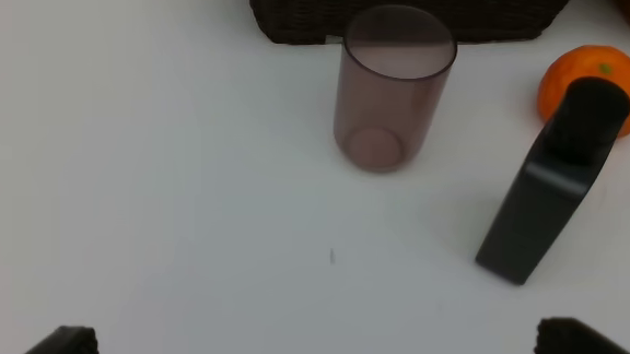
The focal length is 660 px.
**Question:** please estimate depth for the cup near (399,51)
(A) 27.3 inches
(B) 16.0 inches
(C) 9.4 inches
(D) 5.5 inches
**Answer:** (B) 16.0 inches

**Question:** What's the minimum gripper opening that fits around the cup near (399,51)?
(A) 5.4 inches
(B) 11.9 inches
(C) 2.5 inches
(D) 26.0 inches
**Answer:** (C) 2.5 inches

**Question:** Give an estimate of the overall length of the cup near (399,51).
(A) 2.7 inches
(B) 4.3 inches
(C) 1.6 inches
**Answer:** (B) 4.3 inches

